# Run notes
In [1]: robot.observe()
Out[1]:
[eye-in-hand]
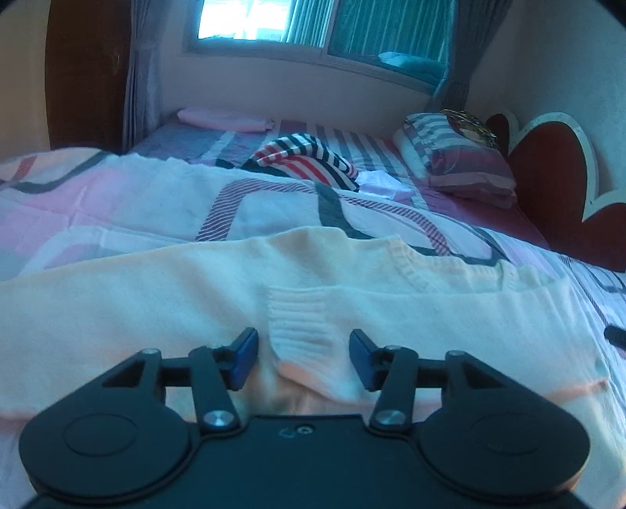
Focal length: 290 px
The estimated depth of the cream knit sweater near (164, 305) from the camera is 17.0 cm.
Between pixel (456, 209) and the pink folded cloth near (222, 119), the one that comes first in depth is pixel (456, 209).
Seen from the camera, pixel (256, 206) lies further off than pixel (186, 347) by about 14.0 cm.
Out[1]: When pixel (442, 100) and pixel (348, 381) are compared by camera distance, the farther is pixel (442, 100).
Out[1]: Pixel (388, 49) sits 151.6 cm from the camera.
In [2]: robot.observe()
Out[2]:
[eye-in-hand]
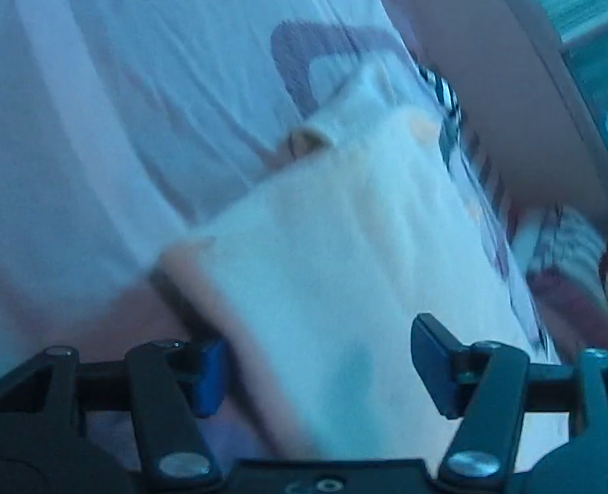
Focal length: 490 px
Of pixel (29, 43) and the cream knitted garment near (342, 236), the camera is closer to pixel (29, 43).
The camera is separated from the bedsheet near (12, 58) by 10.8 cm.
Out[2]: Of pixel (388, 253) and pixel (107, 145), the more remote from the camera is pixel (388, 253).
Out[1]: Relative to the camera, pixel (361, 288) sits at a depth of 21.6 cm.
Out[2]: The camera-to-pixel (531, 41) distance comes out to 161.9 cm.
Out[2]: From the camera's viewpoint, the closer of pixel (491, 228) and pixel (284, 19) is pixel (284, 19).
